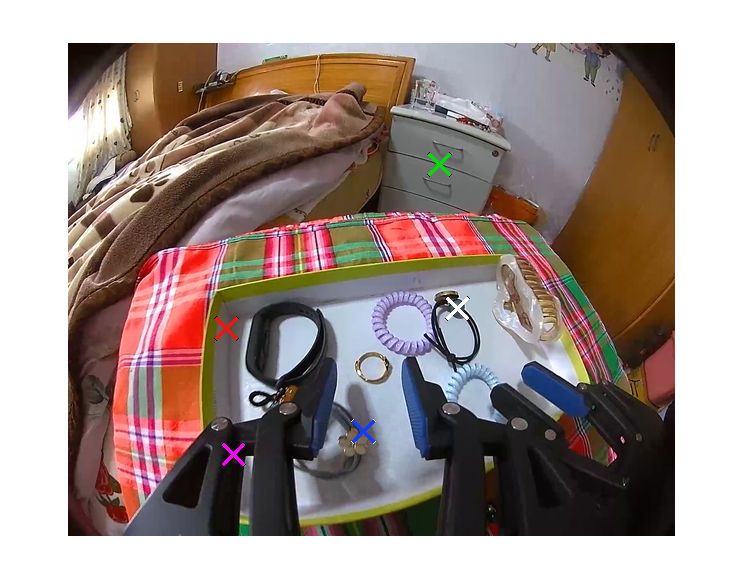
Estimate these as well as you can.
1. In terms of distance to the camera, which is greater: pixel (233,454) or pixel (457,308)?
pixel (457,308)
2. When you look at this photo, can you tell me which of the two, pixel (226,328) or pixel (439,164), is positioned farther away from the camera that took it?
pixel (439,164)
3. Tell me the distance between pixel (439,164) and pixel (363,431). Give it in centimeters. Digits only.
78.6
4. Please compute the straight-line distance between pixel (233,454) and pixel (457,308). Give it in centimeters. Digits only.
17.6
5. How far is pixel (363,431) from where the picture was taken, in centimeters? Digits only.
12.8
